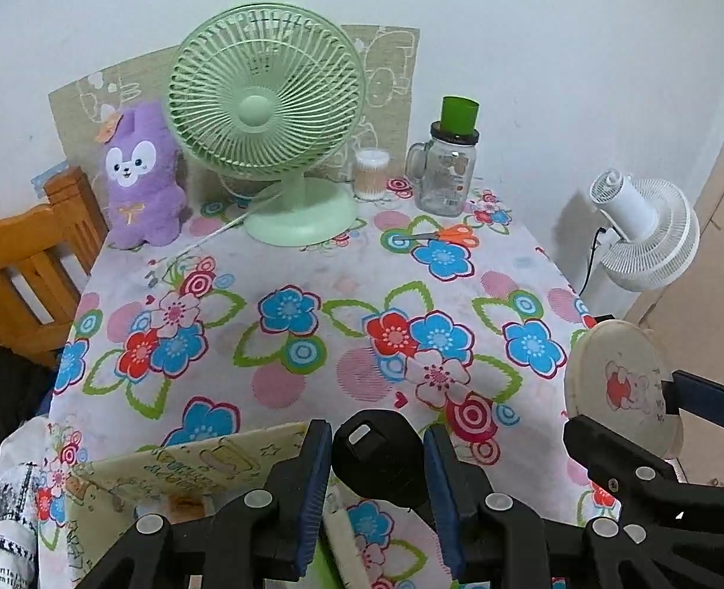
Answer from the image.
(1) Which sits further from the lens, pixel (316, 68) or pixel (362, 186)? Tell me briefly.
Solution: Pixel (362, 186), it's more distant.
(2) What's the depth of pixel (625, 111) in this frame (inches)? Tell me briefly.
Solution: Around 23.9 inches.
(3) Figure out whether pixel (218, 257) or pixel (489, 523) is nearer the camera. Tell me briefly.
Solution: Going with pixel (489, 523).
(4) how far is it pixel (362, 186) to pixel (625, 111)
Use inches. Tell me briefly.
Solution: They're about 26.2 inches apart.
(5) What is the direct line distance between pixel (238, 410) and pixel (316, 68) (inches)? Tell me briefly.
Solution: roughly 13.1 inches
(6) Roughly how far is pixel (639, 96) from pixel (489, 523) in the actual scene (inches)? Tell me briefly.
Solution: About 38.1 inches apart.
